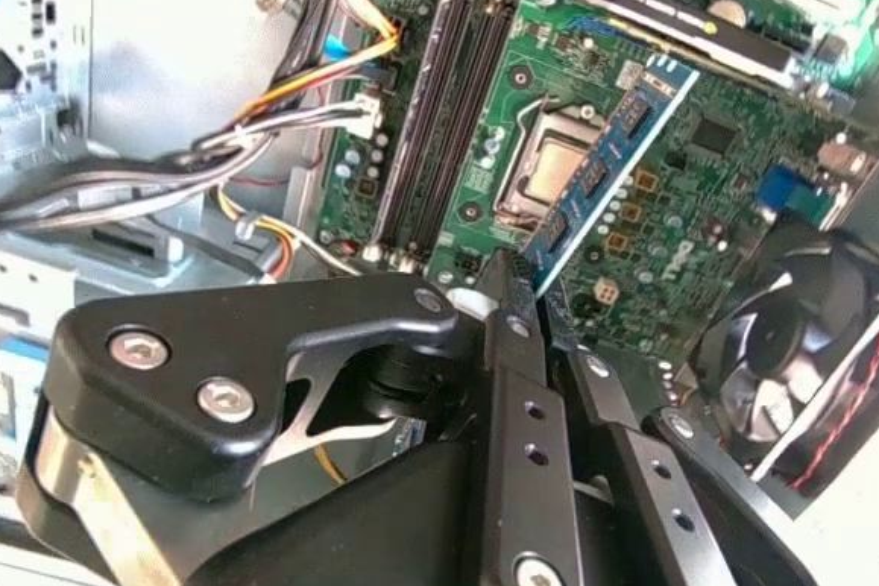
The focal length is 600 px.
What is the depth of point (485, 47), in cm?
29.2
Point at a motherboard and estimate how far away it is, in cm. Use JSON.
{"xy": [532, 58], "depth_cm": 29.8}
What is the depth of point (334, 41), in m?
0.262
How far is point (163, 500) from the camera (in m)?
0.073
